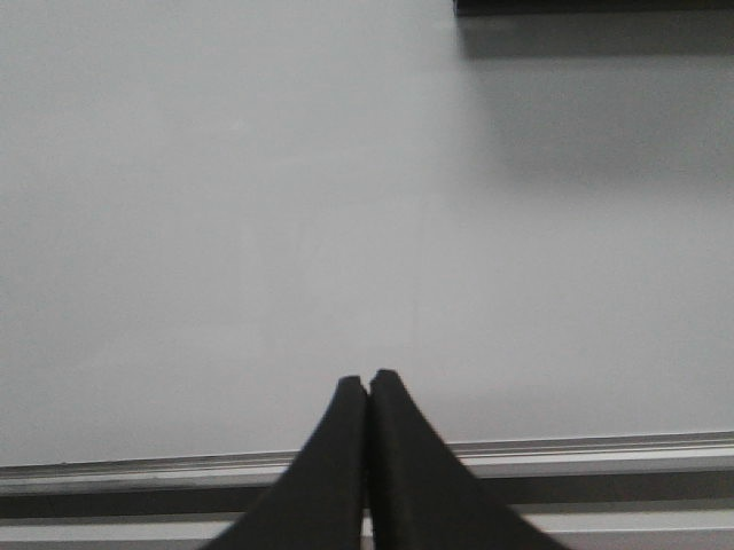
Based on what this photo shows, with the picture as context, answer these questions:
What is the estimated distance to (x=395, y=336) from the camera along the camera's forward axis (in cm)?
27.7

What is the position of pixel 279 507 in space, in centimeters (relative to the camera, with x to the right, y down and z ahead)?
(-1.1, 3.0, 6.9)

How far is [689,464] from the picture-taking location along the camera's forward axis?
26.8cm

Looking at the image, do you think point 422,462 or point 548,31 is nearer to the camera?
point 422,462

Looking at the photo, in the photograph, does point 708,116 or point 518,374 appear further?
point 518,374

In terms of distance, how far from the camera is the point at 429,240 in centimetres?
25.6

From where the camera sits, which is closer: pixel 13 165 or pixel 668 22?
pixel 668 22

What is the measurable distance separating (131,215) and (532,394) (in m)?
0.215

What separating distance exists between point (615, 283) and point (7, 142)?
295 millimetres

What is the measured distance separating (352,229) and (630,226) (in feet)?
0.394

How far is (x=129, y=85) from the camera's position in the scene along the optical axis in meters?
0.256

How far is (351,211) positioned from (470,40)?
3.45 inches

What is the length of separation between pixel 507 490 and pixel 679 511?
0.086m

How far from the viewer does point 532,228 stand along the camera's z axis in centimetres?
24.6

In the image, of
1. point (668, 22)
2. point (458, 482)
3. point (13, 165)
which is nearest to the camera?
point (458, 482)

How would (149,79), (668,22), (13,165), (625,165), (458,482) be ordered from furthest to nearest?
(13,165)
(149,79)
(625,165)
(668,22)
(458,482)

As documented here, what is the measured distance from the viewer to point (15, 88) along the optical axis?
267 millimetres

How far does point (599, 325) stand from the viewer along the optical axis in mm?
256

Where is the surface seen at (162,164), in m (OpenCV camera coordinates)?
(-0.099, -0.047, 0.266)

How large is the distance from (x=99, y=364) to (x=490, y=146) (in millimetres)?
240

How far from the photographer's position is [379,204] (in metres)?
0.255

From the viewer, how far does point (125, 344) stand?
1.005 ft

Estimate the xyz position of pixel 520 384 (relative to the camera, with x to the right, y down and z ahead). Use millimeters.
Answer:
(72, 59, 274)
